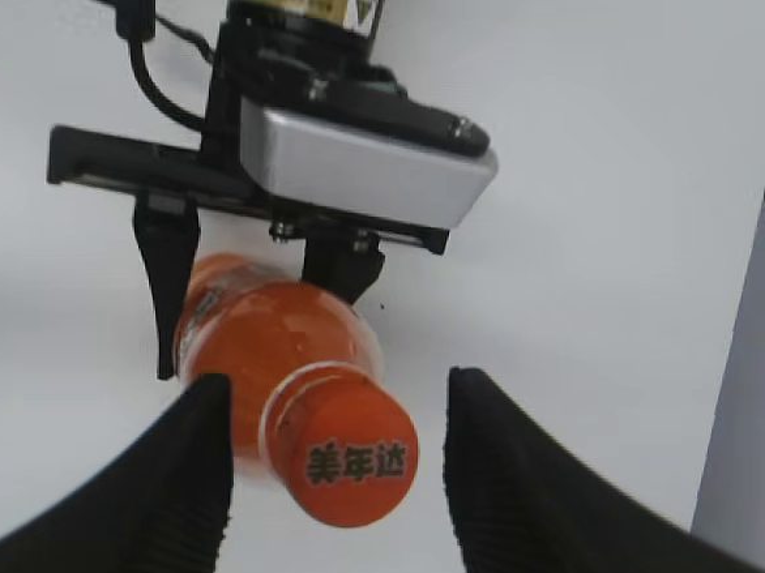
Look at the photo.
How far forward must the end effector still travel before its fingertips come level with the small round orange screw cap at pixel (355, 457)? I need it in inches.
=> About 0.3 in
